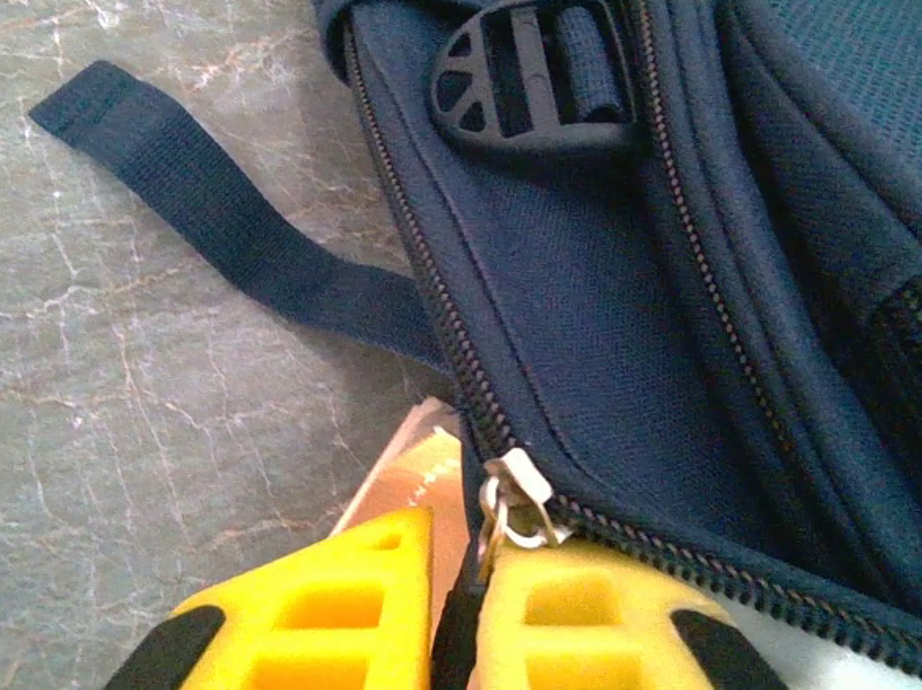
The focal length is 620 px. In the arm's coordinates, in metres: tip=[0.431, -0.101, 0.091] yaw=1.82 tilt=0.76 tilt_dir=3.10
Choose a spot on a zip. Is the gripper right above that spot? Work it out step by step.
Zip: at (907, 651)
Spot straight below the gripper: (386, 519)
Error right in the picture ≈ 0.037 m
Error up in the picture ≈ -0.009 m
Picture right, in the arm's axes = (cos(yaw), sin(yaw)) = (cos(1.82), sin(1.82)) = (-0.247, 0.969)
Picture up, in the arm's axes = (-sin(yaw), cos(yaw)) = (-0.969, -0.247)
Move = error right · picture right + error up · picture up = 0.037 · (-0.247, 0.969) + (-0.009) · (-0.969, -0.247) = (0.000, 0.038) m
Goal = tip + move = (0.431, -0.101) + (0.000, 0.038) = (0.431, -0.063) m
Distance to move = √(0.000² + 0.038²) = 0.038 m
Lined up (within 0.02 m)? 0.038 ≥ 0.02, so no
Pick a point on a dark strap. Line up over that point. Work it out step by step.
Dark strap: at (106, 115)
Spot straight below the gripper: (386, 519)
Error right in the picture ≈ -0.082 m
Error up in the picture ≈ 0.109 m
Picture right, in the arm's axes = (cos(yaw), sin(yaw)) = (cos(1.82), sin(1.82)) = (-0.247, 0.969)
Picture up, in the arm's axes = (-sin(yaw), cos(yaw)) = (-0.969, -0.247)
Move = error right · picture right + error up · picture up = -0.082 · (-0.247, 0.969) + 0.109 · (-0.969, -0.247) = (-0.085, -0.106) m
Goal = tip + move = (0.431, -0.101) + (-0.085, -0.106) = (0.346, -0.207) m
Distance to move = √((-0.085)² + (-0.106)²) = 0.136 m
Lined up already (within 0.02 m)? 0.136 ≥ 0.02, so no
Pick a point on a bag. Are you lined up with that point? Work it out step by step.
Bag: at (729, 187)
Spot straight below the gripper: (386, 519)
Error right in the picture ≈ 0.039 m
Error up in the picture ≈ 0.052 m
Picture right, in the arm's axes = (cos(yaw), sin(yaw)) = (cos(1.82), sin(1.82)) = (-0.247, 0.969)
Picture up, in the arm's axes = (-sin(yaw), cos(yaw)) = (-0.969, -0.247)
Move = error right · picture right + error up · picture up = 0.039 · (-0.247, 0.969) + 0.052 · (-0.969, -0.247) = (-0.060, 0.025) m
Goal = tip + move = (0.431, -0.101) + (-0.060, 0.025) = (0.371, -0.076) m
Distance to move = √((-0.060)² + 0.025²) = 0.065 m
Lined up (within 0.02 m)? 0.065 ≥ 0.02, so no
